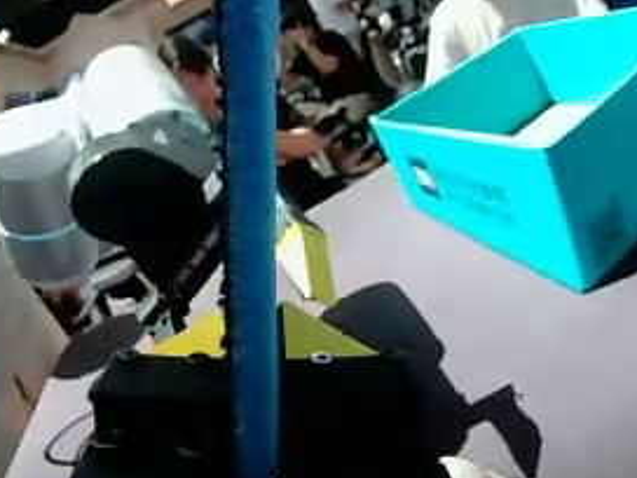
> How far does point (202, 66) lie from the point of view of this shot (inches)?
54.9 inches.
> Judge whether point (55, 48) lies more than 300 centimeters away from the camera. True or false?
True.
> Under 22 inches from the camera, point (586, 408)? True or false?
True.
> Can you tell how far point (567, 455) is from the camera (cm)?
26.4 centimeters.
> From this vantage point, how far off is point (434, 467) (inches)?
2.8 inches.
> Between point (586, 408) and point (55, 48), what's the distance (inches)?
296.0 inches.
